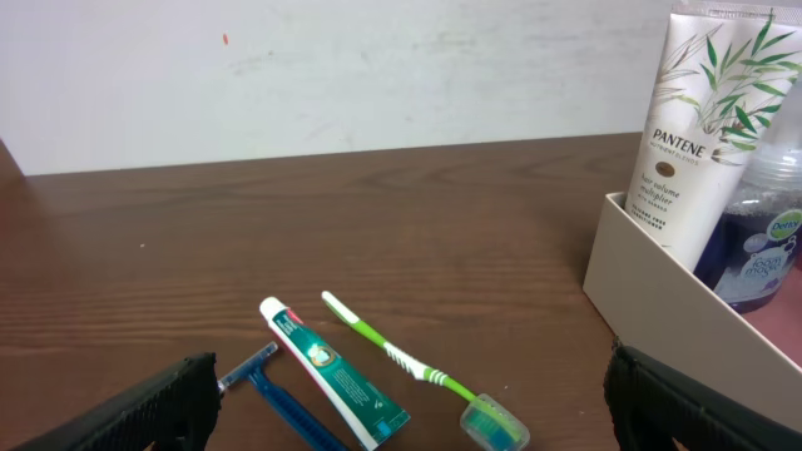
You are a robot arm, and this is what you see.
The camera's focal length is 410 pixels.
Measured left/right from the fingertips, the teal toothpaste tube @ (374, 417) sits 0.7 in left.
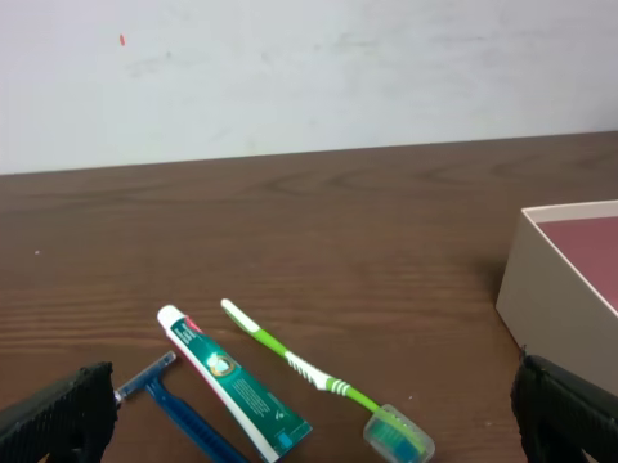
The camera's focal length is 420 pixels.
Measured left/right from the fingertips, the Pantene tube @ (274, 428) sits 0.7 in left.
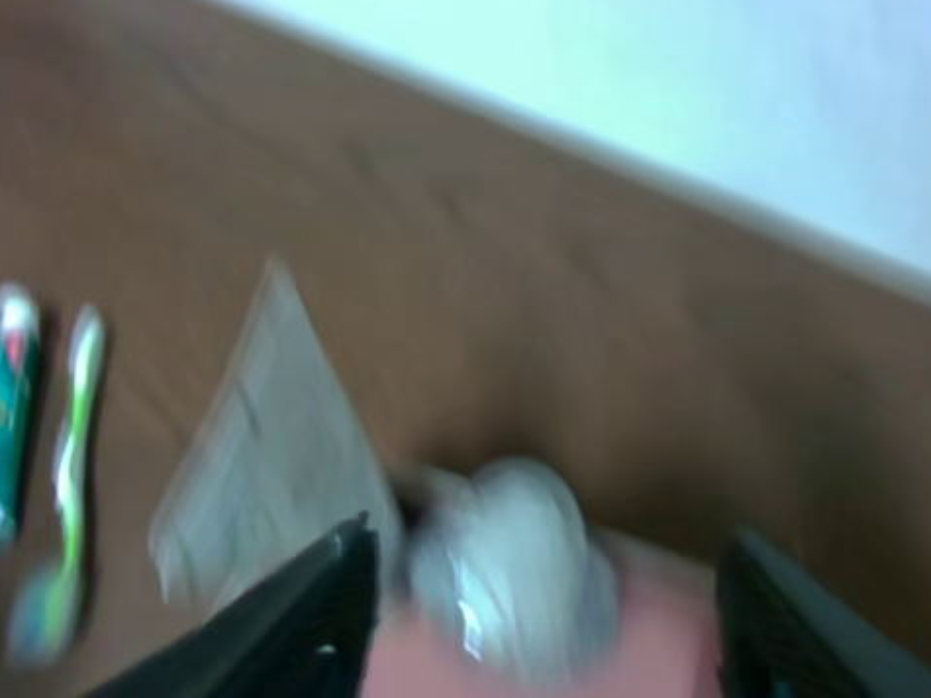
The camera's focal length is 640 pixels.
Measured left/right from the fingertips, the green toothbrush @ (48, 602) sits 9.3 in left.
